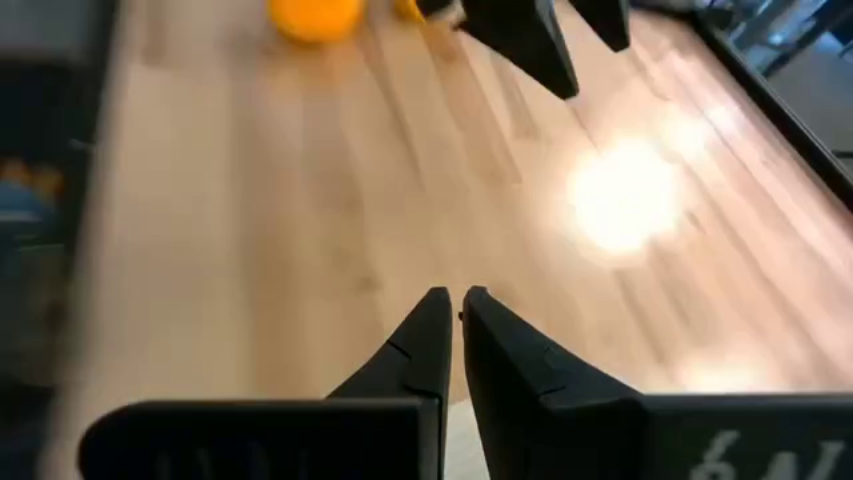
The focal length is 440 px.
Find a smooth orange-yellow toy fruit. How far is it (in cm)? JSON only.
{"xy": [315, 20], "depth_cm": 32.8}
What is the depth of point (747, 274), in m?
0.379
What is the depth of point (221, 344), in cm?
20.7
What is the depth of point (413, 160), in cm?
31.9
